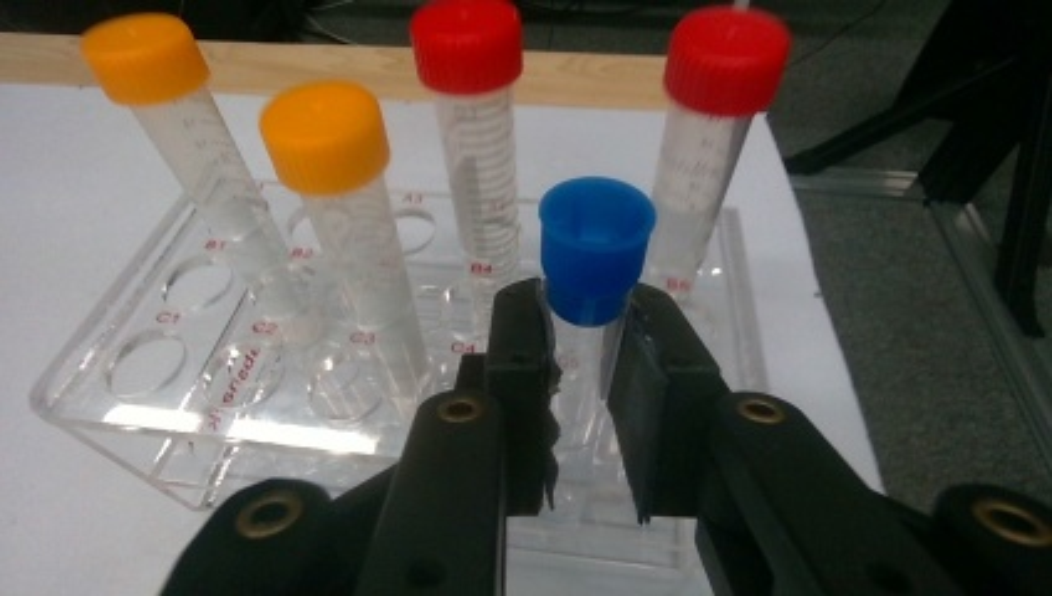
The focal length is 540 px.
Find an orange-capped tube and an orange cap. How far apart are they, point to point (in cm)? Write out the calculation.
Orange-capped tube: at (323, 130), depth ≈ 8.8 cm
Orange cap: at (140, 50), depth ≈ 10.8 cm
Difference across the image ≈ 5.0 cm
Depth difference = 10.8 − 8.8 = 2.0 cm
Total distance = √(difference across the image² + depth difference²) = √(5.0² + 2.0²) = 5.4 cm
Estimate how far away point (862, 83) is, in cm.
141.8
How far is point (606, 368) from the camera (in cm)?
8.8
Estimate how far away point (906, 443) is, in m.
0.823
